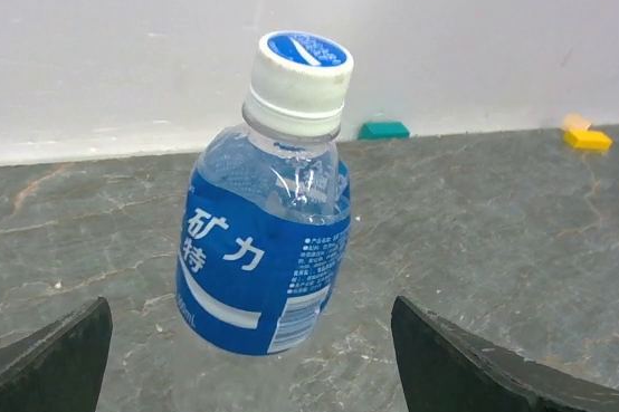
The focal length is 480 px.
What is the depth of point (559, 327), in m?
0.366
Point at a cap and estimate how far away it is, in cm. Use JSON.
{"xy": [302, 68], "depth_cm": 13.3}
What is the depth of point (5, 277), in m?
0.331
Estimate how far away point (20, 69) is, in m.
0.402
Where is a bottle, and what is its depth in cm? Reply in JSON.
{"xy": [266, 217], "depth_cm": 15.5}
